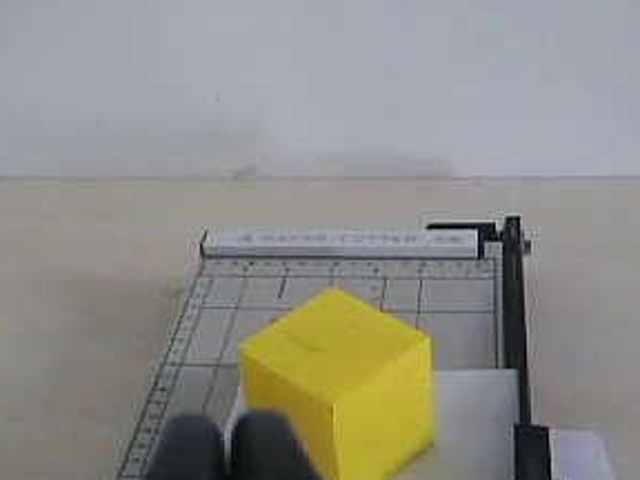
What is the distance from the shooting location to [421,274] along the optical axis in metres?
0.625

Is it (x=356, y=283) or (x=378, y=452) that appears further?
(x=356, y=283)

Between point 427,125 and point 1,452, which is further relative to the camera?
point 427,125

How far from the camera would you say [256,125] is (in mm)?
791

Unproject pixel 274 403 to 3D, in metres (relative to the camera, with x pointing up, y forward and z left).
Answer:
(-0.071, 0.481, 0.020)

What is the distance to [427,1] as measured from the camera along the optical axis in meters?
0.716

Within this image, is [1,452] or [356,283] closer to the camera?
[1,452]

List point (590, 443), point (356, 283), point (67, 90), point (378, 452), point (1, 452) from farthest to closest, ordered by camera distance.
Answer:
point (67, 90)
point (356, 283)
point (1, 452)
point (590, 443)
point (378, 452)

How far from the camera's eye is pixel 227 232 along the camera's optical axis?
0.667 m

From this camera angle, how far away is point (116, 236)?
0.757 m

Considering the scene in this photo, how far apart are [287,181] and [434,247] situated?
0.191 m

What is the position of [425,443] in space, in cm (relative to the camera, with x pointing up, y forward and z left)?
(-9.1, 50.7, -4.7)

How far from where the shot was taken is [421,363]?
1.588 feet

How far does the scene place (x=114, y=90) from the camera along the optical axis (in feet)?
2.602

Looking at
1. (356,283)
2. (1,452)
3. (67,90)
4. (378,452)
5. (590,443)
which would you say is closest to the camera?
(378,452)

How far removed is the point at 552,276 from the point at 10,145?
423 mm

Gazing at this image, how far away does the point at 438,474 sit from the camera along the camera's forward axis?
1.631 ft

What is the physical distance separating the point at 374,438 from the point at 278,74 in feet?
1.160

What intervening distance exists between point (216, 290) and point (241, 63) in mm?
203

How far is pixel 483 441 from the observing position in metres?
0.511

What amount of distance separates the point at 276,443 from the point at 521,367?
17.87 inches

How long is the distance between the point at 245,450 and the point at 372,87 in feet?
2.180

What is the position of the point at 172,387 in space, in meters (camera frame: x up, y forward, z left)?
(-0.076, 0.563, 0.076)
